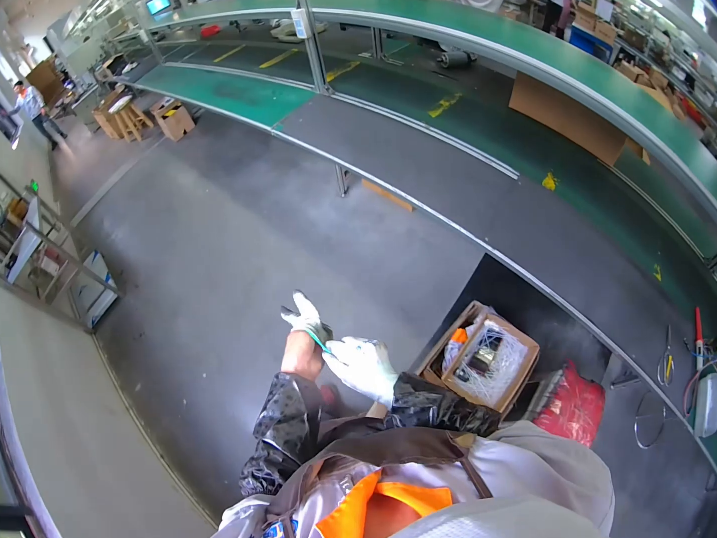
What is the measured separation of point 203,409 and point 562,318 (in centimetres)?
194.4

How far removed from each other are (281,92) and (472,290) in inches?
54.13

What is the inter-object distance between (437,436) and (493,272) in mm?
1428

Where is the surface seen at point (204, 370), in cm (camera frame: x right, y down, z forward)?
(-80.2, 53.9, 141.8)

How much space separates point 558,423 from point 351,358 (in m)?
0.810

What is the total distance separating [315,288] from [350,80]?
1026mm

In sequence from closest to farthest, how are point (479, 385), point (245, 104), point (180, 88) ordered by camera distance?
point (479, 385), point (245, 104), point (180, 88)

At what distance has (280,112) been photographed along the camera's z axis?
1.183m

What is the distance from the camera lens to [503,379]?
0.976 meters

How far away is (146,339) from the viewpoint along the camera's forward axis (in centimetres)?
150.1

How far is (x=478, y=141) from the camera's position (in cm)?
99.6

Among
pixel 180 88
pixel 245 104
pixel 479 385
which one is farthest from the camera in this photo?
pixel 180 88

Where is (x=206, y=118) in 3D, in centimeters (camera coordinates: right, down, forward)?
(-138.5, -143.9, 239.2)

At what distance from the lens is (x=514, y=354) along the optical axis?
101.2cm

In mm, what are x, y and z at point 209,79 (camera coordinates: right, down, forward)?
(-898, -1210, 1505)

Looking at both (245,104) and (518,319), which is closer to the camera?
(245,104)

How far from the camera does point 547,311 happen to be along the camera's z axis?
1.420 metres

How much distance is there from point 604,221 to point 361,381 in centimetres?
105.4

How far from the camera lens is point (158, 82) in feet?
5.654

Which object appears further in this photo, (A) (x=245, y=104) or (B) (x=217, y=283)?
(B) (x=217, y=283)

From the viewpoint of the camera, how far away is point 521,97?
1018 mm

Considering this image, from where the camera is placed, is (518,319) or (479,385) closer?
(479,385)

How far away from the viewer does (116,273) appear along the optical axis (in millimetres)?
1723
